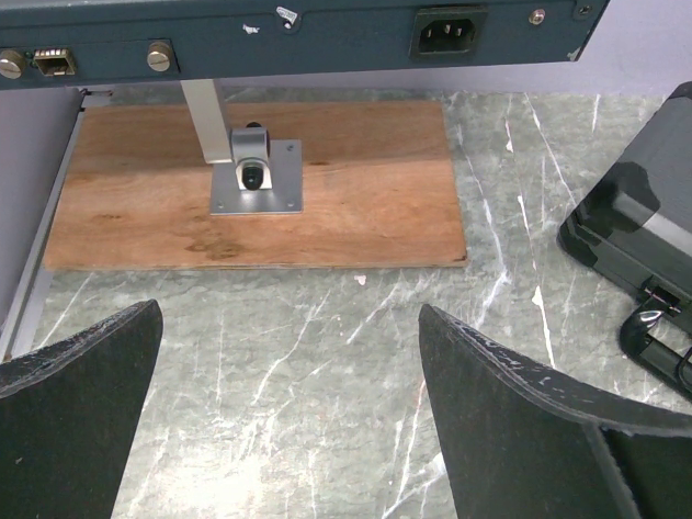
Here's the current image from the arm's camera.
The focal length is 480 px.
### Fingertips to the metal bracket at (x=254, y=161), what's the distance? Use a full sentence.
The gap from the gripper tips to the metal bracket at (x=254, y=161) is around 13.8 inches.

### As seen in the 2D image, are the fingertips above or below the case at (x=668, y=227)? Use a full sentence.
The fingertips appear below the case at (x=668, y=227) in the 2D image.

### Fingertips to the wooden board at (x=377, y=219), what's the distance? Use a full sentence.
The gap from the gripper tips to the wooden board is around 14.5 inches.

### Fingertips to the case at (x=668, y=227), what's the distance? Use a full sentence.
The gap from the gripper tips to the case at (x=668, y=227) is around 15.7 inches.

